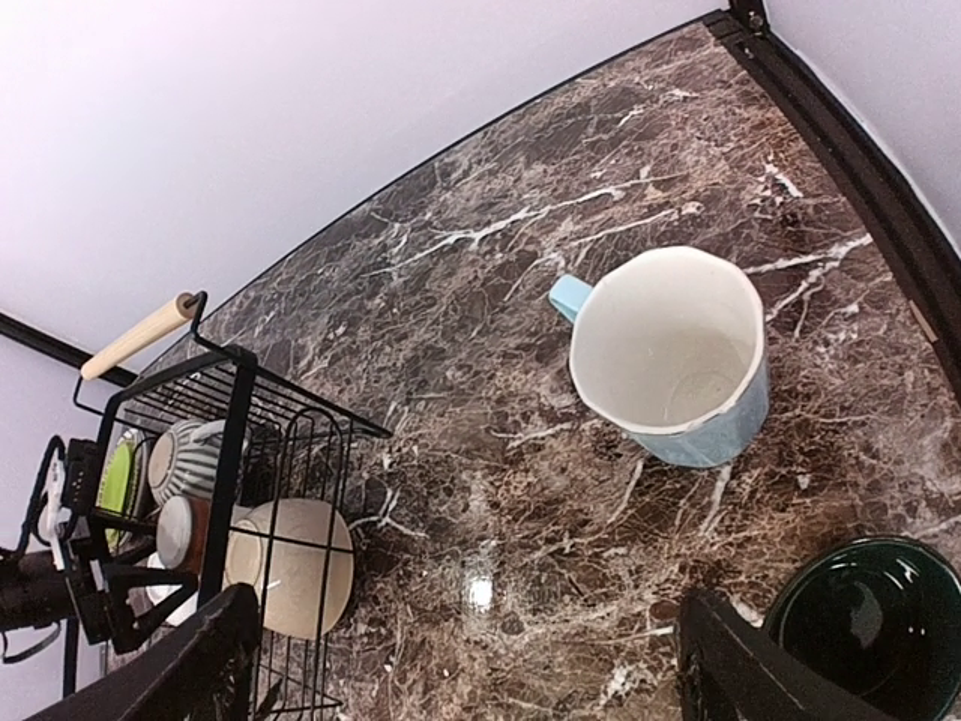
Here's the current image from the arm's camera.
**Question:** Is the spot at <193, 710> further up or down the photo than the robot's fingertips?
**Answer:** The spot at <193, 710> is further down in the photo.

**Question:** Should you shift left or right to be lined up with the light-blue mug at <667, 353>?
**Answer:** I'd say right.

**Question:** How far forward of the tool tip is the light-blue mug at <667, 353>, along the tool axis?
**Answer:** The light-blue mug at <667, 353> is 177 millimeters ahead.

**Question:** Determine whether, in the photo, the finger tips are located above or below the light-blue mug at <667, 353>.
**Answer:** The finger tips appear below the light-blue mug at <667, 353> in the photo.

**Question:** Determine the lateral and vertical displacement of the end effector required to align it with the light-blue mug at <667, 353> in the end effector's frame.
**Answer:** You'd move 107 millimeters to the right and 22 millimeters down.

